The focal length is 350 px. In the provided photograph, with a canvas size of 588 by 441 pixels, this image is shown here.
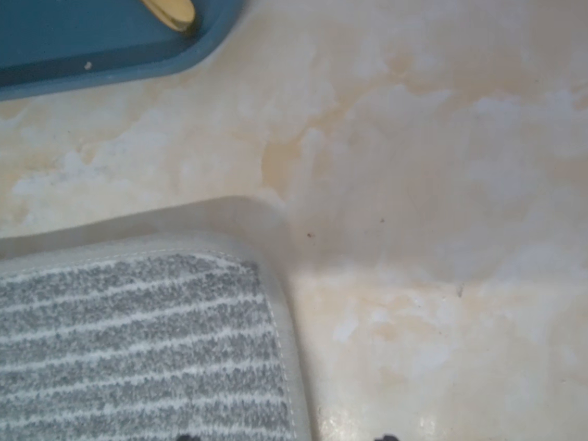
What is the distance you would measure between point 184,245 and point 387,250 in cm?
8.2

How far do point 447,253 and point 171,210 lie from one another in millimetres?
111

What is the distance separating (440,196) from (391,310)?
0.148 ft

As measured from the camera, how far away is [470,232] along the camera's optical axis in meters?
0.13

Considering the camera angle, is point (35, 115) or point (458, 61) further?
point (35, 115)

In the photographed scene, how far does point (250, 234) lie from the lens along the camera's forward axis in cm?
14.1

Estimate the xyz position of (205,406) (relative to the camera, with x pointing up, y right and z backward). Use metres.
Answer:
(-0.077, -0.038, -0.151)

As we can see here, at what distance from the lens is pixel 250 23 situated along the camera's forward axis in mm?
132

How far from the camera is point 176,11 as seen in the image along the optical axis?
0.416ft

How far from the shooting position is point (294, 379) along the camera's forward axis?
0.477 feet

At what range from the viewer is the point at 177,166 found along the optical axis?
5.57 inches

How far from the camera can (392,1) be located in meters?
0.13

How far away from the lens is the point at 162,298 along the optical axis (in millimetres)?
148

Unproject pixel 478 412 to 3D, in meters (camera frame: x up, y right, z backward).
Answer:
(-0.073, 0.076, -0.139)

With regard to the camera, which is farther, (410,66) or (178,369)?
(178,369)

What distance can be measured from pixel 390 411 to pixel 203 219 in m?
0.11

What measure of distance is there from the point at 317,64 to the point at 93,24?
8.6cm

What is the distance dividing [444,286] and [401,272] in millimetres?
17

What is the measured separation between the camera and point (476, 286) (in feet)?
0.44

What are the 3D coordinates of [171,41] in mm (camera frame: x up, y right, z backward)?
(62, -46, -134)
